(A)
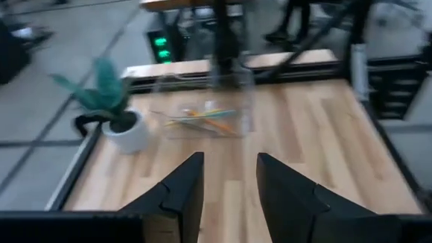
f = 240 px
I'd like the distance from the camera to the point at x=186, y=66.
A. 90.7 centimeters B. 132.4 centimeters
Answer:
A.
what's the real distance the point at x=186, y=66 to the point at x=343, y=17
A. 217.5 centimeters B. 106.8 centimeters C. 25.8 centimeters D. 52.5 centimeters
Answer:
D.
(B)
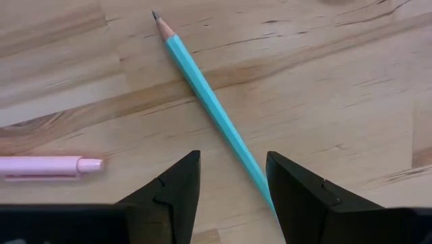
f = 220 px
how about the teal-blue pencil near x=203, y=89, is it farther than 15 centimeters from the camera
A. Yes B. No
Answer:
B.
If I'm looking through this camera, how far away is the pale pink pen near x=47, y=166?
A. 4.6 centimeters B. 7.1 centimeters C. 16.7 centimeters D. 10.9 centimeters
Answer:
D.
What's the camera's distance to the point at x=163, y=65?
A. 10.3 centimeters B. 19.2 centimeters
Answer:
A.
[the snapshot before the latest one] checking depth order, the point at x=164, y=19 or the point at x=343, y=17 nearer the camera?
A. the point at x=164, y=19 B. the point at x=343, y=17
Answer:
B.
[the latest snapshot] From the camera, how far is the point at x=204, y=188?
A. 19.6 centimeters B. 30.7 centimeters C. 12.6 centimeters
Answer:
C.
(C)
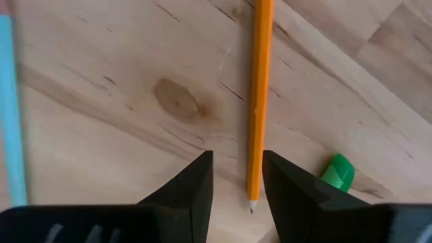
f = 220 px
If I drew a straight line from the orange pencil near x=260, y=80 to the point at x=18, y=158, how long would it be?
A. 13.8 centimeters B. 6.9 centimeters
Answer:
A.
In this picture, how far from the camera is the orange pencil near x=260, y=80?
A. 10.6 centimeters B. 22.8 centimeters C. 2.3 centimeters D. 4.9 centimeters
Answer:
A.
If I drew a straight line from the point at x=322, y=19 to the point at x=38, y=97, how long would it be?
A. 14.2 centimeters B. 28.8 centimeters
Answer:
A.
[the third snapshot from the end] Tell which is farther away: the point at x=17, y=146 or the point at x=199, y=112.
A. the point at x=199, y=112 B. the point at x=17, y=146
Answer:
B.
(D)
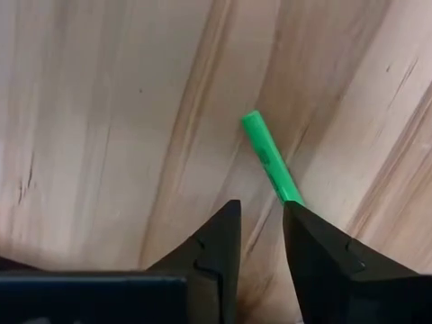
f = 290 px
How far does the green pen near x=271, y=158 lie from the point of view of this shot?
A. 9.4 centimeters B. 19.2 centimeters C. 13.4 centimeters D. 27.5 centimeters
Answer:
C.
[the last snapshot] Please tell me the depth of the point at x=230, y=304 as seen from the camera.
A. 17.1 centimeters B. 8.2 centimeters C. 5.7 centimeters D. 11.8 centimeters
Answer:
B.
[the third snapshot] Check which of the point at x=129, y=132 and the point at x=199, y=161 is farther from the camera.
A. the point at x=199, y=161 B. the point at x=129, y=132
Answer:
B.
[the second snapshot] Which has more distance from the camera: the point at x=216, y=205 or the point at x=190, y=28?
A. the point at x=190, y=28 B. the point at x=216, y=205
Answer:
B.
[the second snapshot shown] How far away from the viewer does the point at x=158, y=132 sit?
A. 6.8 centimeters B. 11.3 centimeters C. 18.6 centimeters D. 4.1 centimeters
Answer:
B.
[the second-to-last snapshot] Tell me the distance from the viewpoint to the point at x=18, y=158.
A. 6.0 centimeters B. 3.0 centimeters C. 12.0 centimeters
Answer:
C.
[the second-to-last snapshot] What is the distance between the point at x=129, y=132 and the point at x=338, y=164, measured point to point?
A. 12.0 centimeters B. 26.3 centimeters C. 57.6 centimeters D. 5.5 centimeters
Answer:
A.
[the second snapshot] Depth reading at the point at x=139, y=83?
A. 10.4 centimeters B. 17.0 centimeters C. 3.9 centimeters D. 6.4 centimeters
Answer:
A.
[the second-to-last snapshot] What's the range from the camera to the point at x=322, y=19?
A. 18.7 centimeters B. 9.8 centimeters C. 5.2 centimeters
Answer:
B.
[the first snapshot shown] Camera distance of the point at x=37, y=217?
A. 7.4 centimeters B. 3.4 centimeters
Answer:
B.
